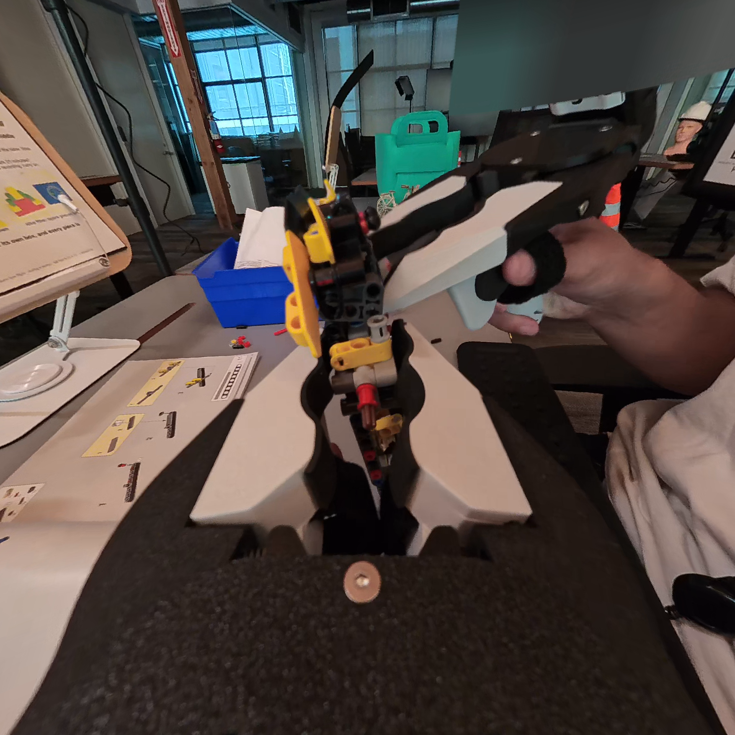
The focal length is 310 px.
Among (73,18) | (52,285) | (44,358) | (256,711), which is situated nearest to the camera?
(256,711)

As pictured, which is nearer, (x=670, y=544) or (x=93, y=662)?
(x=93, y=662)

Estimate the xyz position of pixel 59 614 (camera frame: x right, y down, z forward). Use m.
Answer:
(-0.186, 0.149, 0.186)

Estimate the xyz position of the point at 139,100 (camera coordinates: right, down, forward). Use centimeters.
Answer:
(-314.4, -368.3, 426.0)

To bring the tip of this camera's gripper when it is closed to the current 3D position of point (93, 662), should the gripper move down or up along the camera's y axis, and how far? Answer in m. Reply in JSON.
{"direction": "down", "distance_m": 0.057}

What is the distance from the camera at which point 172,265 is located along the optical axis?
3089 millimetres

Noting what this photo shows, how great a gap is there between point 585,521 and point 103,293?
3.402 m

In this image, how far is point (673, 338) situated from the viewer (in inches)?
10.07

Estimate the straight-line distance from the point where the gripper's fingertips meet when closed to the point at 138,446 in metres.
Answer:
0.308

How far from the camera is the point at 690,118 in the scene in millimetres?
2650

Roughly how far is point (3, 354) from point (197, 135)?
3.271 metres

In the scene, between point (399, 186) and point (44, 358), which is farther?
point (399, 186)

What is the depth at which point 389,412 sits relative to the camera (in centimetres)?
12.4

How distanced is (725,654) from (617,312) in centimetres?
21.3

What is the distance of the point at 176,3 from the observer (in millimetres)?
3099

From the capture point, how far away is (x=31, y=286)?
33.3 cm

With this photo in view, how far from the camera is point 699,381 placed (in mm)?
280

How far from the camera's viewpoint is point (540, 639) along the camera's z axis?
44 mm

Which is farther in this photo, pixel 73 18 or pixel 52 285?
pixel 73 18

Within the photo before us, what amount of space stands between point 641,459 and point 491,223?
274mm

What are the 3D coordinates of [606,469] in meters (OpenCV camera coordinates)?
(0.232, 0.099, 0.299)

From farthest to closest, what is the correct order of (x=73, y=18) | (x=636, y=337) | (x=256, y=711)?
1. (x=73, y=18)
2. (x=636, y=337)
3. (x=256, y=711)

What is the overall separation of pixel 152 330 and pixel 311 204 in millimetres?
564

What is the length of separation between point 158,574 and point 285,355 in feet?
1.362

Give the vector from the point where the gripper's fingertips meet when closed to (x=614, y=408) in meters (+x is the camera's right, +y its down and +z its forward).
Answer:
(0.362, 0.074, 0.298)

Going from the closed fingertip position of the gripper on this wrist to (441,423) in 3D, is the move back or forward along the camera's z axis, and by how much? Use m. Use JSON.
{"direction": "back", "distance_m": 0.067}

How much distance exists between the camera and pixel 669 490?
241 millimetres
